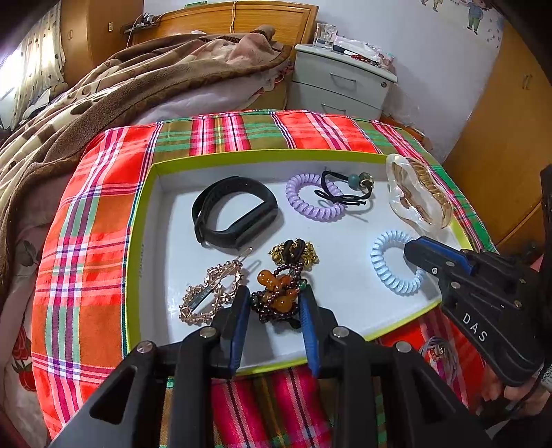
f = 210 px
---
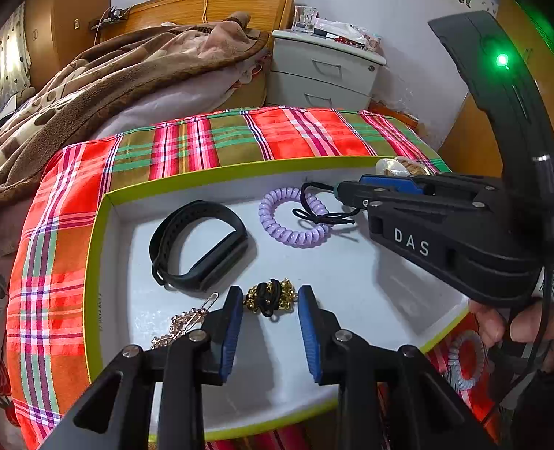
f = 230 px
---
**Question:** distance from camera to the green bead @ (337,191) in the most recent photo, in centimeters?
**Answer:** Around 16.7 centimetres.

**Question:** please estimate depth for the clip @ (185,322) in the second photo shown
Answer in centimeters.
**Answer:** Around 11.0 centimetres.

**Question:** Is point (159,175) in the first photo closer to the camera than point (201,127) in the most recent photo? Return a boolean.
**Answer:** True

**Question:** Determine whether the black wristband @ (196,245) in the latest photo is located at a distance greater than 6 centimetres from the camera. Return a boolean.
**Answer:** True

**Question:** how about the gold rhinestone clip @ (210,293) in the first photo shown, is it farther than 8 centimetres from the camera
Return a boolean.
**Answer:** True

